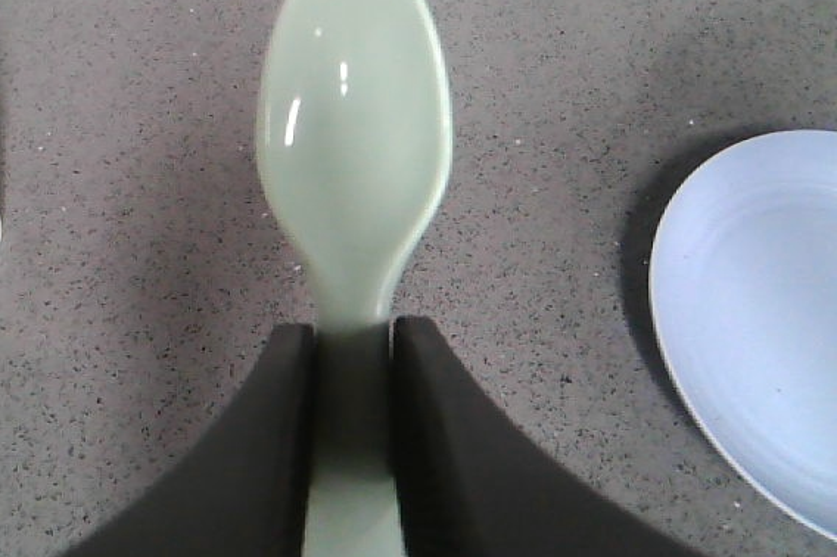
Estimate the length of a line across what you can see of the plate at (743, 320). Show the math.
Real size: about 18.1 cm
Opposite edges: (743, 142), (743, 476)
Size in pixels = 476 - 142 = 334 px
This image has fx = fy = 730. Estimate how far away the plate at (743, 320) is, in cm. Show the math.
Distance = focal length * real size / size in pixels = 730 * 18.1 / 334 = 39.6 cm
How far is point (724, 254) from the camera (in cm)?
41.0
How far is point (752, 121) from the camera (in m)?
0.462
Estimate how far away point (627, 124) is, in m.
0.459
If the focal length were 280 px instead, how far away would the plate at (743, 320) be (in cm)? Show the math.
Distance = focal length * real size / size in pixels = 280 * 18.1 / 334 = 15.2 cm
